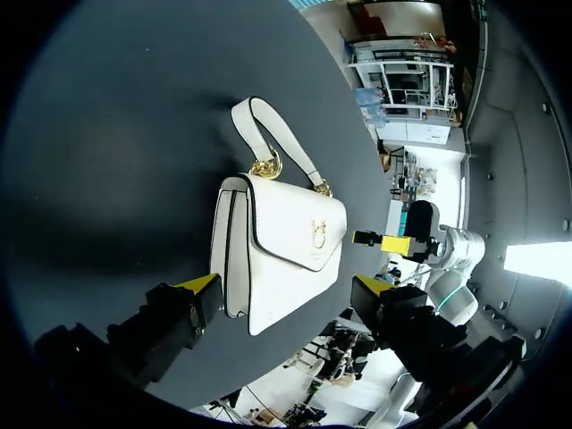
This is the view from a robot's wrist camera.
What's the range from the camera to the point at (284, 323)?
29.6 cm
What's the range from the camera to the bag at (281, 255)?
15.8 cm
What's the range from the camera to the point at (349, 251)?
53.3 cm
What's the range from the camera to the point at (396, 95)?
280.3 cm
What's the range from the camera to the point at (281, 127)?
20.1 cm
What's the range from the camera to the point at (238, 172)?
17.9 cm
